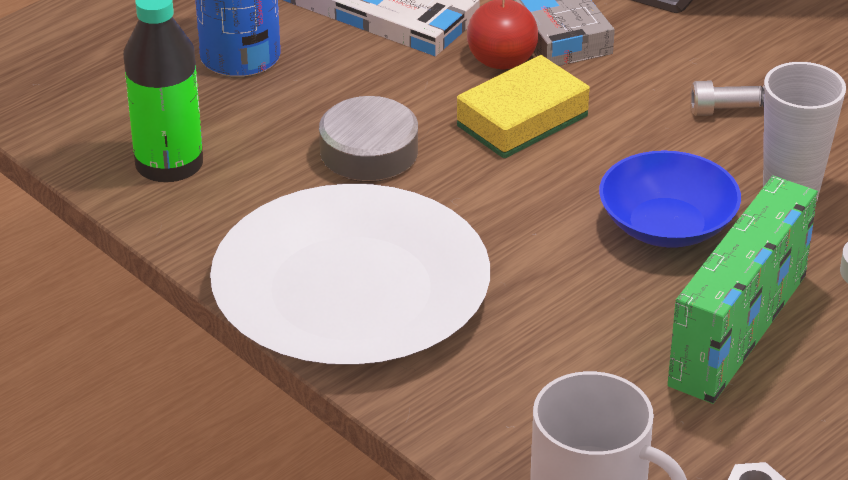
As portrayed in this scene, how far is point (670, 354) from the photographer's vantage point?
1634mm

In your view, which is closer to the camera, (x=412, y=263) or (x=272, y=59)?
(x=412, y=263)

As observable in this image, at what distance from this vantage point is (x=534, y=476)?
1.548 metres

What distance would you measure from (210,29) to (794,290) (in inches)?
22.69

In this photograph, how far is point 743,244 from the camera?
1648 millimetres

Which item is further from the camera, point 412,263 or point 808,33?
point 808,33

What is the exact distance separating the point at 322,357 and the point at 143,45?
31.8 centimetres

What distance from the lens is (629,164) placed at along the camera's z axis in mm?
1824

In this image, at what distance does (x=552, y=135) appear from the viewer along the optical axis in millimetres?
1905

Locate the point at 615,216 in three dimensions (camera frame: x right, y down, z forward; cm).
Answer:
(15.5, -1.9, 176.3)

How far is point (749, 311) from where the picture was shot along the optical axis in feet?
5.387

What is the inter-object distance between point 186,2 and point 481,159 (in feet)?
1.217

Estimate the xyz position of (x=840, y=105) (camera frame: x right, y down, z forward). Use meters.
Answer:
(0.337, -0.109, 1.759)

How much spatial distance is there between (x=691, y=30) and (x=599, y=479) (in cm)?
65.0

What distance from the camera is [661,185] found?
72.13 inches

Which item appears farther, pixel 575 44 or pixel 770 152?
pixel 575 44

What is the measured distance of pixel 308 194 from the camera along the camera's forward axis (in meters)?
1.806
